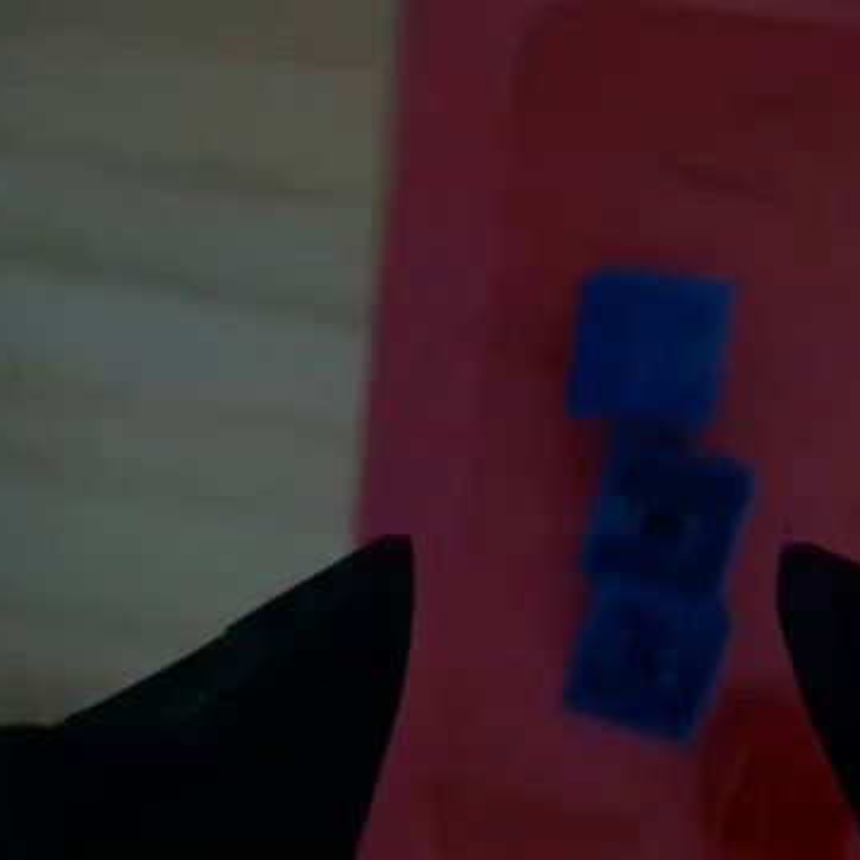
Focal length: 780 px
**If air were blown at the small blue brick located at (x=650, y=343) from the photo's middle outward, which way would the small blue brick located at (x=650, y=343) be pushed, left or right?**
right

**Which side of the small blue brick located at (x=650, y=343) would you tap to send it toward the middle of the picture, left or right?**
right

